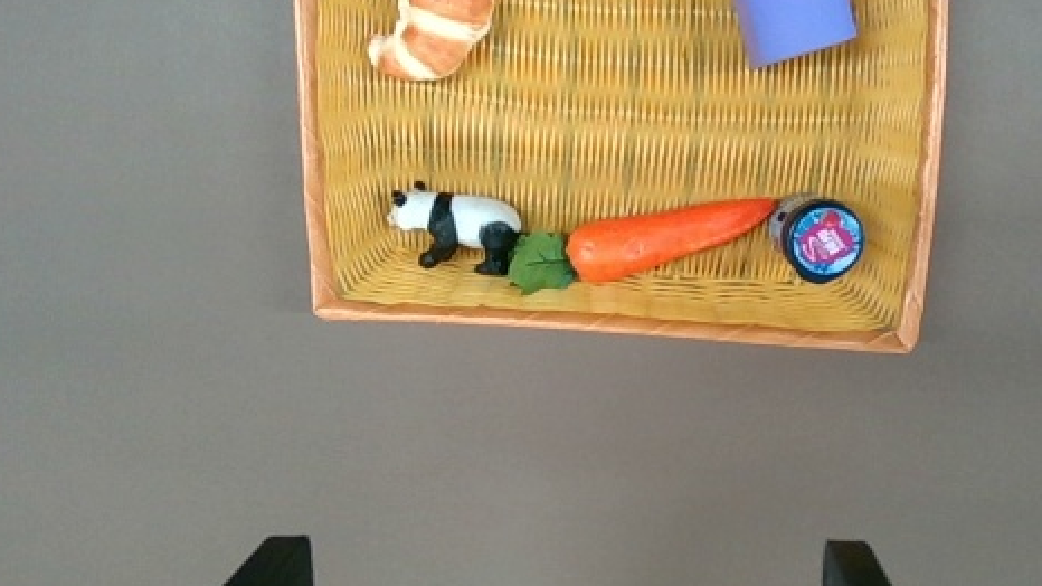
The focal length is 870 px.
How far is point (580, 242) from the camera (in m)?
0.58
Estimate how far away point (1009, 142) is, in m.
0.60
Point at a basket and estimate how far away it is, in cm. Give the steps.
Pixel: (607, 99)
Edge pixels: (301, 89), (940, 120)
Apparent span = √((940 - 301)² + (120 - 89)²) = 640 px
Physical span ≈ 39.5 cm
Depth = focal length · physical span / apparent span = 870 · 39.5 / 640 = 53.7 cm
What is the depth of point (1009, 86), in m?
0.59
